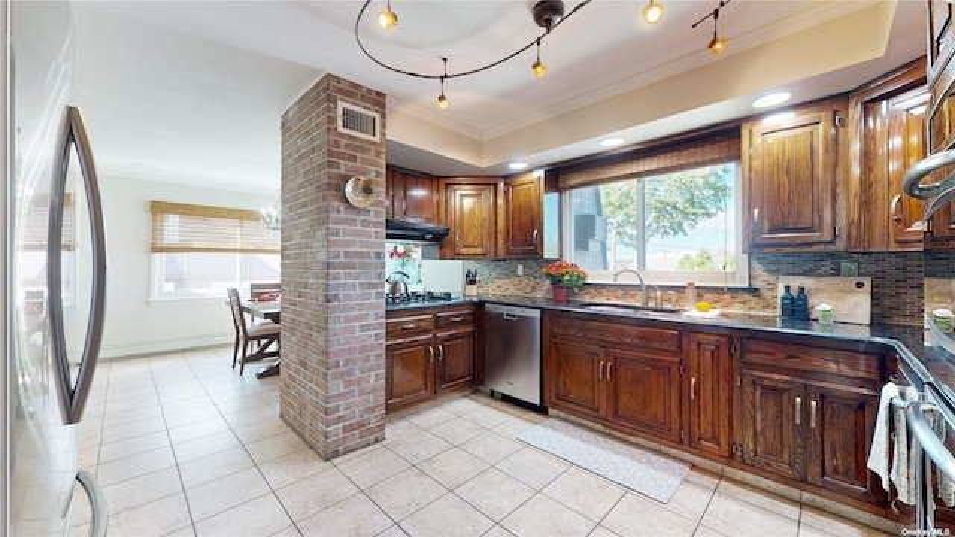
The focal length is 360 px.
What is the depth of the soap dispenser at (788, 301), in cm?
225.8
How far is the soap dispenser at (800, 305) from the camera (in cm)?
220.9
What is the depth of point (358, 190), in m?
2.336
